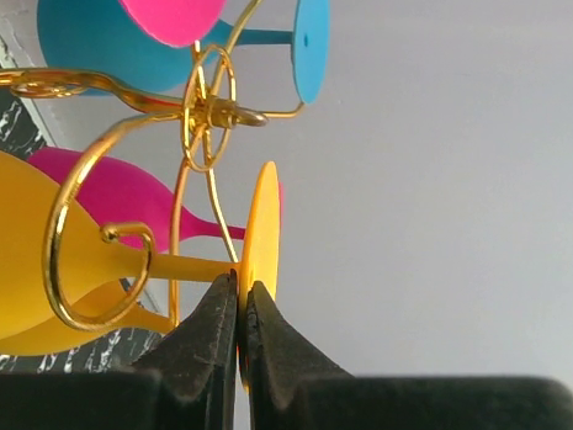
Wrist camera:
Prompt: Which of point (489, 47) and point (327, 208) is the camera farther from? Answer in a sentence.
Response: Comparing point (327, 208) and point (489, 47), the more distant object is point (327, 208).

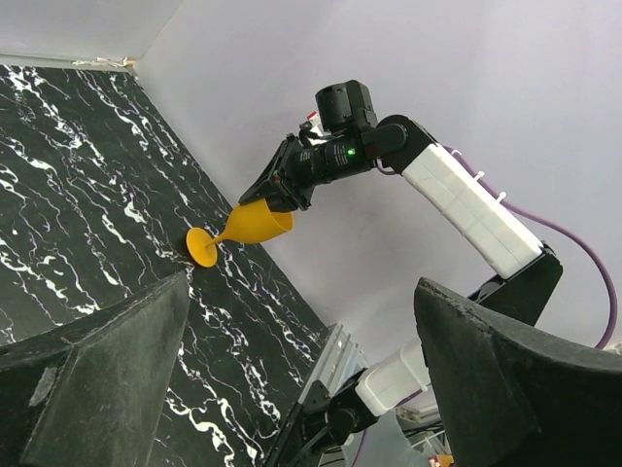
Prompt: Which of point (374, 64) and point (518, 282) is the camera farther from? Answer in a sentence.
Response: Comparing point (518, 282) and point (374, 64), the more distant object is point (374, 64).

